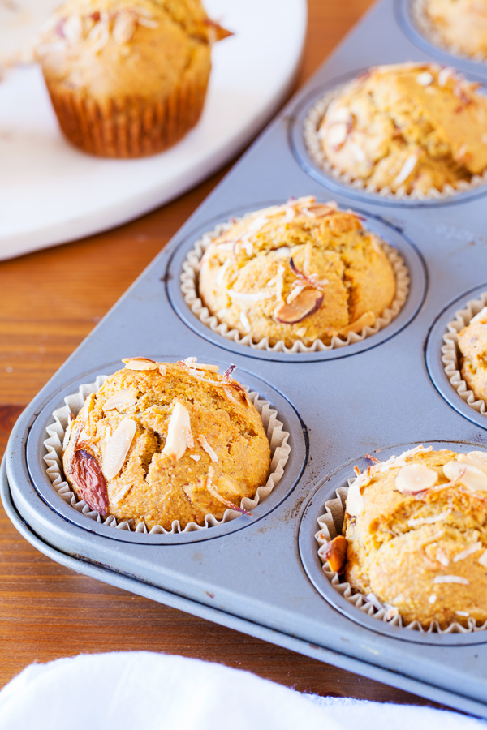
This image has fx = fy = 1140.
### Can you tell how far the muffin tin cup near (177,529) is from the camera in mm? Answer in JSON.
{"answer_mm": 321}

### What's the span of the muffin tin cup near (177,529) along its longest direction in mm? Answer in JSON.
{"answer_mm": 72}

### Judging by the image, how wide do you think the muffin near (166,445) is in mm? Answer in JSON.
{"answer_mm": 58}

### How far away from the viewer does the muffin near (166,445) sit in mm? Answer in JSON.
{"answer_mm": 323}

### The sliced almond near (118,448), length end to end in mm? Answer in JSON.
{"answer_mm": 18}

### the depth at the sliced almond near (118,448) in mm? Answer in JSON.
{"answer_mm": 325}

